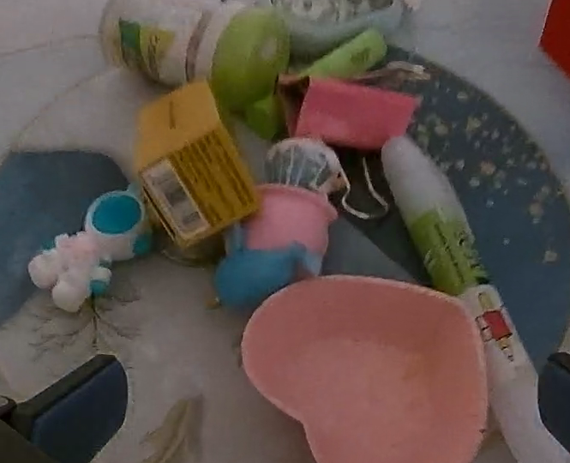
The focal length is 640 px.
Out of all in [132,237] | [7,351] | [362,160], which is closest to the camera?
[7,351]

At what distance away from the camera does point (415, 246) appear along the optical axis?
22.7cm

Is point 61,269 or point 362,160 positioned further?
point 362,160

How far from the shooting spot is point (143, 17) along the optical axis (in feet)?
0.84

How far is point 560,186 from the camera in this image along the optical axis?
9.82 inches

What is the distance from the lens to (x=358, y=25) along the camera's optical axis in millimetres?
288

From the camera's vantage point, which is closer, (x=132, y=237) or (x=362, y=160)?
(x=132, y=237)

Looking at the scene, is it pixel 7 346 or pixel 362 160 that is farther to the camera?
pixel 362 160

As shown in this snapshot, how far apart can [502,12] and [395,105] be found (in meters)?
0.14

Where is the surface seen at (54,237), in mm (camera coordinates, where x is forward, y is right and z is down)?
(213, -80, 2)

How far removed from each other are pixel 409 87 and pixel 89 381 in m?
0.20

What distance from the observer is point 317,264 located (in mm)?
208

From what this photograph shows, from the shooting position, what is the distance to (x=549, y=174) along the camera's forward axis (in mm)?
253

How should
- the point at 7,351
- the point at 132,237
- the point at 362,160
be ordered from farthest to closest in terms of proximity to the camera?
the point at 362,160, the point at 132,237, the point at 7,351

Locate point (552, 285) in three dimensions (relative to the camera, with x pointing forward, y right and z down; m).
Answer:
(0.219, 0.097, 0.020)

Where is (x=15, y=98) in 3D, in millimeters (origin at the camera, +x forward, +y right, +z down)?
(251, -114, -55)

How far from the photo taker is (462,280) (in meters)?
0.21

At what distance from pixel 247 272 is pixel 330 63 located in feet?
0.36

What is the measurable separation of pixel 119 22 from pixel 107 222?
0.334 feet

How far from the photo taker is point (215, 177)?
0.627ft

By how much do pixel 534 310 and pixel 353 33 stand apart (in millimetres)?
152

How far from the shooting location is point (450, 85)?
281mm

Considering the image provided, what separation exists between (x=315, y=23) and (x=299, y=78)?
0.06 m
